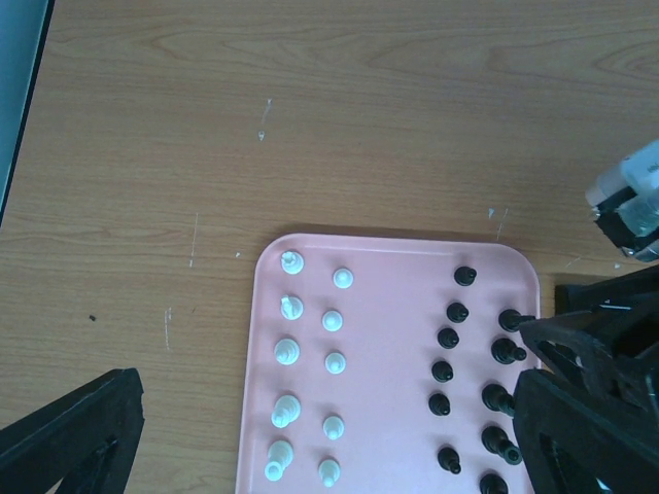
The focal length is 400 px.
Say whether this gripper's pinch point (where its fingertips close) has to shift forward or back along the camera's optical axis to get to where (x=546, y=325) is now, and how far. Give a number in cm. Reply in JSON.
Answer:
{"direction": "forward", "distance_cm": 12.0}

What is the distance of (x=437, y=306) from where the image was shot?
12.48 inches

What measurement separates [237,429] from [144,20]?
38.0cm

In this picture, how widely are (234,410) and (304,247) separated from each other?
0.14 metres

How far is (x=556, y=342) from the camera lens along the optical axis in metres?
0.21

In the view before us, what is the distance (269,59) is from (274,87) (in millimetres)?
30

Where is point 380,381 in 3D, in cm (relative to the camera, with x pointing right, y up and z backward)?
(4.2, -10.2, -30.9)

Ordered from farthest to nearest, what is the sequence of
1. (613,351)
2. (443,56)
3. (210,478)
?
(443,56)
(210,478)
(613,351)

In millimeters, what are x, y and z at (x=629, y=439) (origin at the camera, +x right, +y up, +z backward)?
(46, -29, -60)

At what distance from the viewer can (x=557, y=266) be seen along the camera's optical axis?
1.051 ft

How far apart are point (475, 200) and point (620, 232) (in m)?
0.18

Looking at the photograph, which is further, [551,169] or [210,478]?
[551,169]

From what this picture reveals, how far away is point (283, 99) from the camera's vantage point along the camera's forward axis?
357 mm

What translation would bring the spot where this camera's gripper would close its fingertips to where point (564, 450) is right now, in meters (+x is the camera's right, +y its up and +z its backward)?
(0.045, -0.004, 0.019)

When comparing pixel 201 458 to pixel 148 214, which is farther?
pixel 148 214

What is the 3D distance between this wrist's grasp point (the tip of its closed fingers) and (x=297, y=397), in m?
0.23

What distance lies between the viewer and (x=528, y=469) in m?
0.09

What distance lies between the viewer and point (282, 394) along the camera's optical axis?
311mm

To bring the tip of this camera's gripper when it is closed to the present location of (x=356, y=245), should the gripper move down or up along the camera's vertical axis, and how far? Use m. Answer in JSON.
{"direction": "up", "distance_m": 0.037}

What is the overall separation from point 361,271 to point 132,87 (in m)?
0.27

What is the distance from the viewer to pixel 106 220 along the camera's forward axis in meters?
0.35

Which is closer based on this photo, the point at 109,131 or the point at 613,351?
the point at 613,351

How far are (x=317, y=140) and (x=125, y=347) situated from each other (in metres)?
0.24

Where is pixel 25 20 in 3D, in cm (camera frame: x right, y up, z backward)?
(-31.6, 24.1, -42.0)

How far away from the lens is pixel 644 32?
0.35 m

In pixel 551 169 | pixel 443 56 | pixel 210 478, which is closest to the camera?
pixel 210 478

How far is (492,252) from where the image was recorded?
319mm
